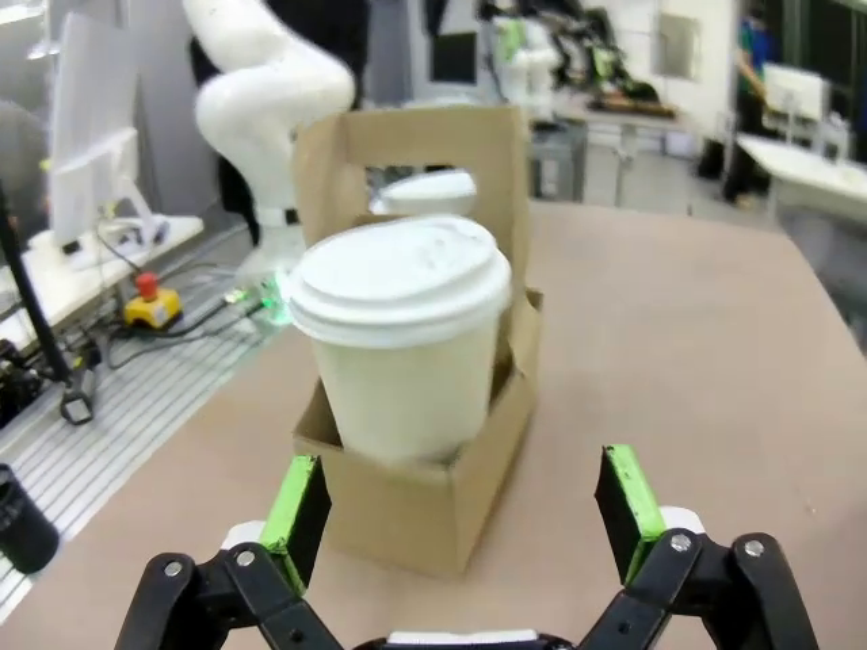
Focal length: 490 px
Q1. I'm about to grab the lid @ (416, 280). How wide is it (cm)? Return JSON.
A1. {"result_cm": 8.5}

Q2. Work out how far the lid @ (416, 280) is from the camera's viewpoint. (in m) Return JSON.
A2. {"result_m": 0.169}

